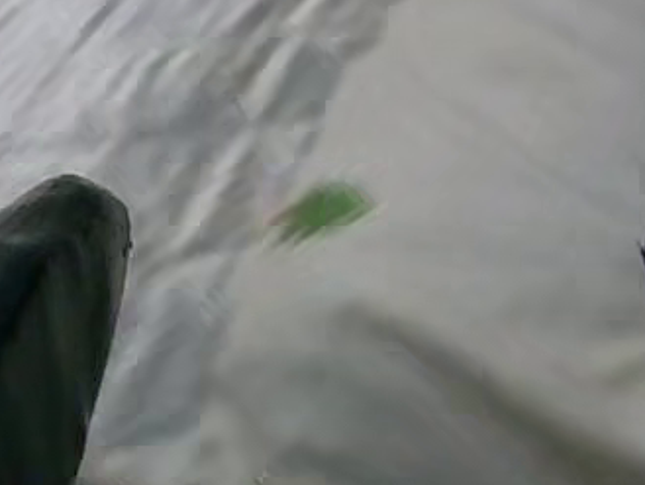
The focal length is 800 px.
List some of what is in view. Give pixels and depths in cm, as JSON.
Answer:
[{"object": "pillow", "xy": [583, 295], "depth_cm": 29.7}]

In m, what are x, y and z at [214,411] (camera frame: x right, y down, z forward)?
(-0.050, 0.078, 0.374)

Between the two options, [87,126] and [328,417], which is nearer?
[328,417]

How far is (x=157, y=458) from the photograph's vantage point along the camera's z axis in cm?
37.0

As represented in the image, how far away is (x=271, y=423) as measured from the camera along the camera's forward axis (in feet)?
1.12

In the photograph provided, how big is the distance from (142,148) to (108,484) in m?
0.22

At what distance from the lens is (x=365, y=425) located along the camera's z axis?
0.32m

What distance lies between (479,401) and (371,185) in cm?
11.2

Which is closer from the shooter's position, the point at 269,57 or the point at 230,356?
the point at 230,356

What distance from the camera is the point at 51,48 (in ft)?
1.82

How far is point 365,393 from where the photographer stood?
12.45 inches

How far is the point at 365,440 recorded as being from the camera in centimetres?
31.9

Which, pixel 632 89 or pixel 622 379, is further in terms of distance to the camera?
pixel 632 89

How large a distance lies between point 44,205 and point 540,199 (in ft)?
0.86

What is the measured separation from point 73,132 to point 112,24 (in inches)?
5.05

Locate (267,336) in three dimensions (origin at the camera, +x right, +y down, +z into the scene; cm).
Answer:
(-2.4, 4.0, 34.4)

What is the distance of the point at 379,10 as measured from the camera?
2.241 ft

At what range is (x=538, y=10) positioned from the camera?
0.41m
